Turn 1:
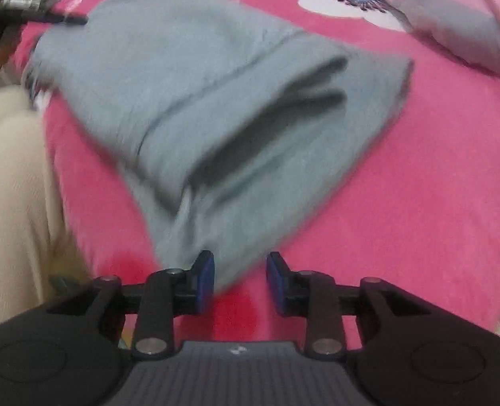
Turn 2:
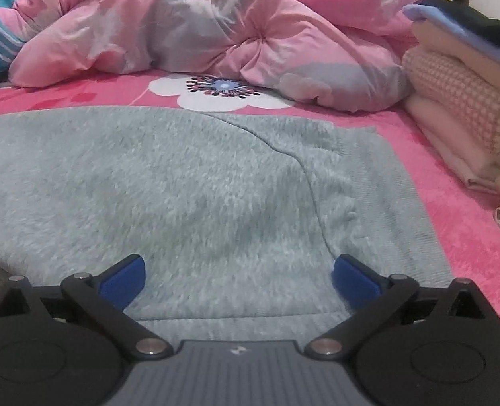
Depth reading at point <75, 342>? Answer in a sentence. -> The z-distance from the camera to point <75, 342> is 5.2 cm.
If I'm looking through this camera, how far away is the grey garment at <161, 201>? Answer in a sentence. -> The range from the camera to the grey garment at <161, 201> is 18.2 cm.
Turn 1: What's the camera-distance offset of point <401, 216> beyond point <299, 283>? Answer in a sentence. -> Relative to point <299, 283>, point <401, 216> is further back by 9.4 cm.
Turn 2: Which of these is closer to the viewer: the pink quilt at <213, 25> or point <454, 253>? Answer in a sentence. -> Looking at the pink quilt at <213, 25> and point <454, 253>, what sits nearer the lens is point <454, 253>.
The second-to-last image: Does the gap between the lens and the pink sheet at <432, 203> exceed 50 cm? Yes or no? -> No
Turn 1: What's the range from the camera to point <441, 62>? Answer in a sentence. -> Relative to the camera, point <441, 62> sits at a depth of 30.2 cm.
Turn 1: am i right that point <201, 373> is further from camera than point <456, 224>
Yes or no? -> No
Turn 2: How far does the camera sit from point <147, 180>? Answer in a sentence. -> The z-distance from the camera to point <147, 180> is 19.8 cm.
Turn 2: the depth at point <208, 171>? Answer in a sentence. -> Point <208, 171> lies at roughly 20.7 cm from the camera.
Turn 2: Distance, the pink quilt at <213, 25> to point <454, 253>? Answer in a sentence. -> The segment joining the pink quilt at <213, 25> and point <454, 253> has a length of 48.8 cm.
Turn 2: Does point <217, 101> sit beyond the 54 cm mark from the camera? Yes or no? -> No
